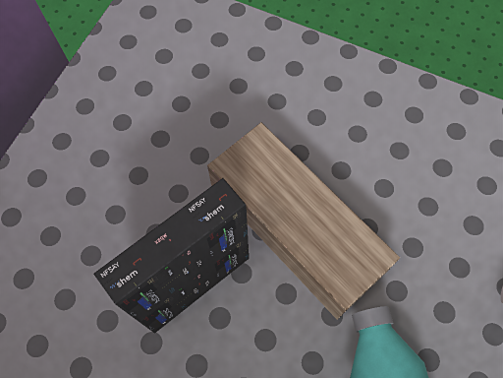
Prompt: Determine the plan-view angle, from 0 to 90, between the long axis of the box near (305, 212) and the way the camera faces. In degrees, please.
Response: ~40 degrees

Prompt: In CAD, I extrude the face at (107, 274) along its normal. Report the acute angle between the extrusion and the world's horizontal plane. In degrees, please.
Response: ~90 degrees

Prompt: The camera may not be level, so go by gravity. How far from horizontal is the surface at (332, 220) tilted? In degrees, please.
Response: ~0 degrees

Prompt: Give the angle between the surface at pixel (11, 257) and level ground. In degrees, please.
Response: ~0 degrees

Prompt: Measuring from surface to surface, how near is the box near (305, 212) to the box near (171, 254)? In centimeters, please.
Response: ~2 centimetres

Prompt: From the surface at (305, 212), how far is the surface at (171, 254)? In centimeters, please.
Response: ~14 centimetres

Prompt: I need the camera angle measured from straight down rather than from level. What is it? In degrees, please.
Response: ~22 degrees

